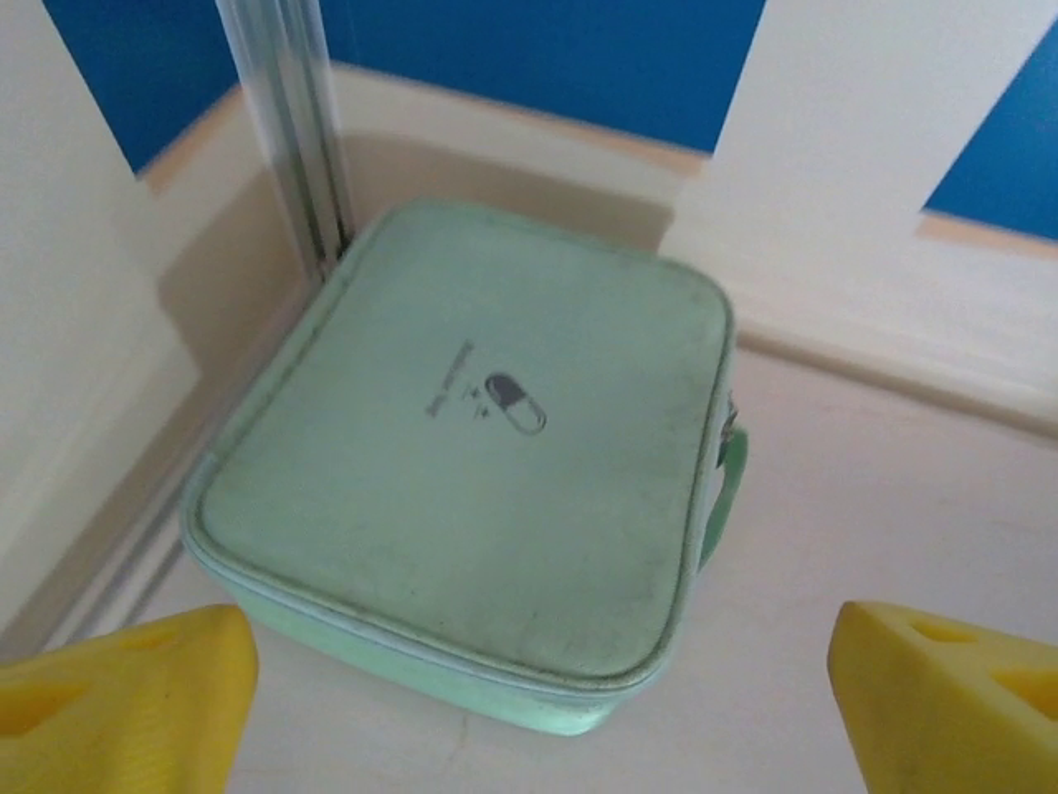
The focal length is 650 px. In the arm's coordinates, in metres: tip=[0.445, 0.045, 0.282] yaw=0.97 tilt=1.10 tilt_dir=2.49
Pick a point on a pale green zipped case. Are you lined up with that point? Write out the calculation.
Pale green zipped case: pixel (481, 449)
Where the gripper would land, going straight down: (493, 786)
Error right in the picture ≈ -0.009 m
Error up in the picture ≈ 0.139 m
Picture right, in the arm's axes = (cos(yaw), sin(yaw)) = (cos(0.97), sin(0.97)) = (0.565, 0.825)
Picture up, in the arm's axes = (-sin(yaw), cos(yaw)) = (-0.825, 0.565)
Move = error right × picture right + error up × picture up = -0.009 × (0.565, 0.825) + 0.139 × (-0.825, 0.565) = (-0.120, 0.071) m
Goal = tip + move = (0.445, 0.045) + (-0.120, 0.071) = (0.325, 0.116) m
Length of the move = √((-0.120)² + 0.071²) = 0.139 m
Lined up (within 0.02 m)? 0.139 ≥ 0.02, so no
